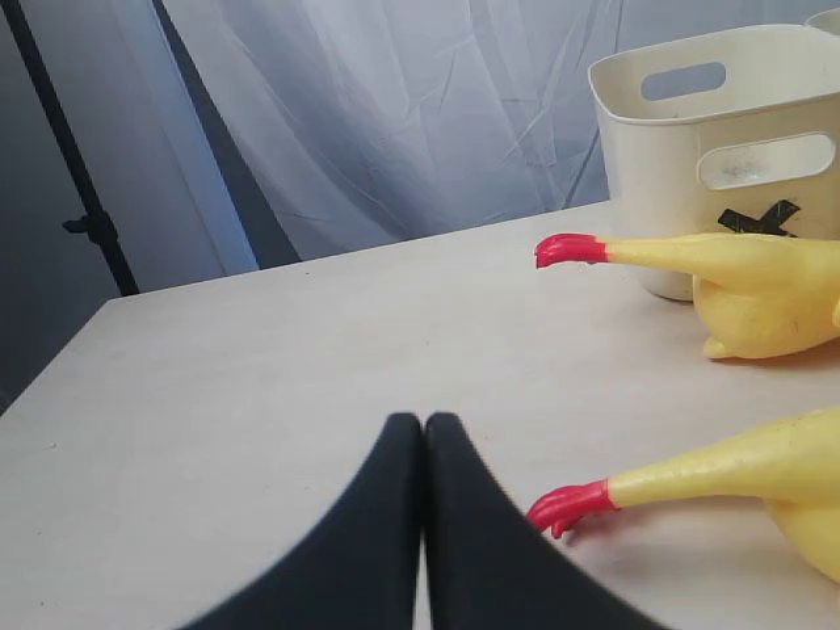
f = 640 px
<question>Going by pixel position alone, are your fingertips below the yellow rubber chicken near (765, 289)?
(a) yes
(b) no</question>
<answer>(a) yes</answer>
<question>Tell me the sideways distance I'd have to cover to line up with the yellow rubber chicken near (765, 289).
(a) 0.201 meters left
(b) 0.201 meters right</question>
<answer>(b) 0.201 meters right</answer>
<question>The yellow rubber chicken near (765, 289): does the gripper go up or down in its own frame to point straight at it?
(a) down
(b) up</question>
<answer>(a) down</answer>
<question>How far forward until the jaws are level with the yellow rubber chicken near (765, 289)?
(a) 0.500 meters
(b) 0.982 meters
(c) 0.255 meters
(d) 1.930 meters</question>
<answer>(c) 0.255 meters</answer>
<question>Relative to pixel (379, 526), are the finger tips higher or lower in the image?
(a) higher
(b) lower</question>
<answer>(a) higher</answer>
